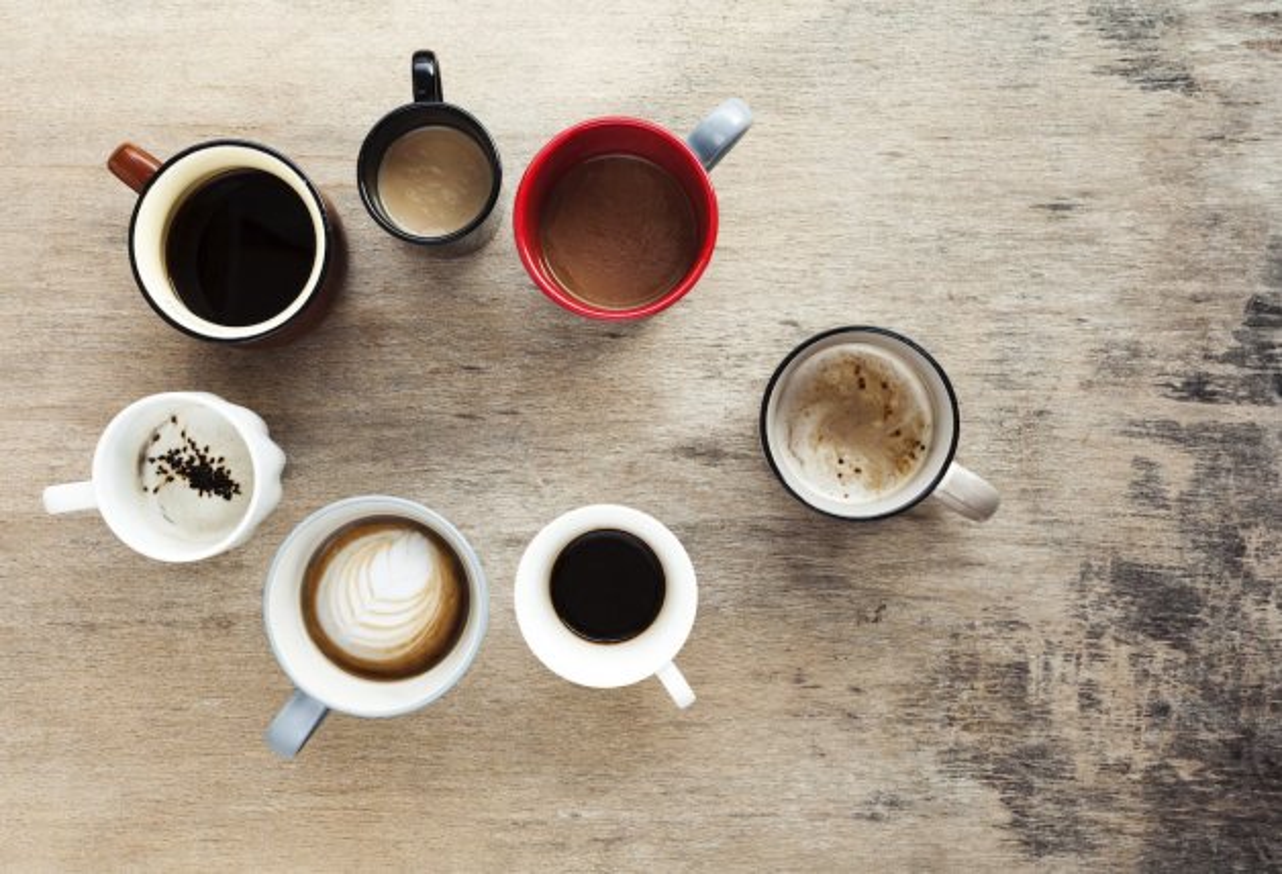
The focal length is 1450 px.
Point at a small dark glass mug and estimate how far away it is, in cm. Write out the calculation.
Location: (415, 121)
Edge pixels: (415, 52), (450, 254)
Apparent size = sqrt((450 - 415)^2 + (254 - 52)^2) = 205 px
Actual size: about 9.0 cm
Depth = focal length * actual size / apparent size = 1450 * 9.0 / 205 = 63.7 cm
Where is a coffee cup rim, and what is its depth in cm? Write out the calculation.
Location: (382, 685)
Edge pixels: (350, 713), (419, 503)
Apparent size = sqrt((419 - 350)^2 + (713 - 503)^2) = 221 px
Actual size: about 9.4 cm
Depth = focal length * actual size / apparent size = 1450 * 9.4 / 221 = 61.7 cm
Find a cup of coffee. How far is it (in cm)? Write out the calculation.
Location: (370, 613)
Edge pixels: (270, 746), (441, 517)
Apparent size = sqrt((441 - 270)^2 + (746 - 517)^2) = 286 px
Actual size: about 12.9 cm
Depth = focal length * actual size / apparent size = 1450 * 12.9 / 286 = 65.4 cm
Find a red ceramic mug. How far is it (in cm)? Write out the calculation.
Location: (650, 150)
Edge pixels: (521, 260), (750, 115)
Apparent size = sqrt((750 - 521)^2 + (260 - 115)^2) = 271 px
Actual size: about 11.7 cm
Depth = focal length * actual size / apparent size = 1450 * 11.7 / 271 = 62.6 cm
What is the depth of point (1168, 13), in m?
0.680
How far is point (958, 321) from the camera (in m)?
0.684
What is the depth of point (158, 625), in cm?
68.6
